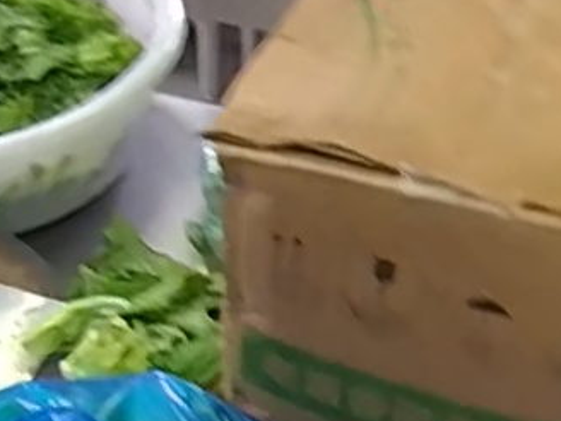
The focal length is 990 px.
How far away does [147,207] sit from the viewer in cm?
112.9

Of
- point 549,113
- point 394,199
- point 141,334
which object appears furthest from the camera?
point 141,334

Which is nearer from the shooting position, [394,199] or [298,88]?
[394,199]

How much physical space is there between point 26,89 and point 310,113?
48.3 cm

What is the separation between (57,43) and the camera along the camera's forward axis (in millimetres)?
1016

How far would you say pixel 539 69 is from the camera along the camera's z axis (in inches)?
25.11

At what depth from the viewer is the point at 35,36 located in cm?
100.4

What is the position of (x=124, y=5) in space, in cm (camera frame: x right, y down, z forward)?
(-18.6, -24.2, 117.2)

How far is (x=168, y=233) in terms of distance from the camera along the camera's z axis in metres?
1.121

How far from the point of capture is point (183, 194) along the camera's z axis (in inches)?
44.37

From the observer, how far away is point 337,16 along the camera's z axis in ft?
2.216

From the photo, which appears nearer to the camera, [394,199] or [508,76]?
[394,199]

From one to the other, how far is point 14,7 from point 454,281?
2.098ft

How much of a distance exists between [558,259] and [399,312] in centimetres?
9.4

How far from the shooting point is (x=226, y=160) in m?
0.548

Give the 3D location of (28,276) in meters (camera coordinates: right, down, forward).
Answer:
(-0.219, 0.057, 0.848)

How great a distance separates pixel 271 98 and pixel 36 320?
0.319 meters

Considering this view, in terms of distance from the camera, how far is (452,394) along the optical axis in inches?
22.51

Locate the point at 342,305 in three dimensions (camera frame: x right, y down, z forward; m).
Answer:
(0.035, 0.054, 0.568)

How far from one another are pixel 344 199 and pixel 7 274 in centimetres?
41.3

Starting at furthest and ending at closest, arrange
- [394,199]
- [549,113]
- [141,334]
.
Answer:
[141,334] → [549,113] → [394,199]

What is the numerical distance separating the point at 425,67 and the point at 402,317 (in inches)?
6.60

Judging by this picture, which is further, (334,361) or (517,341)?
(334,361)
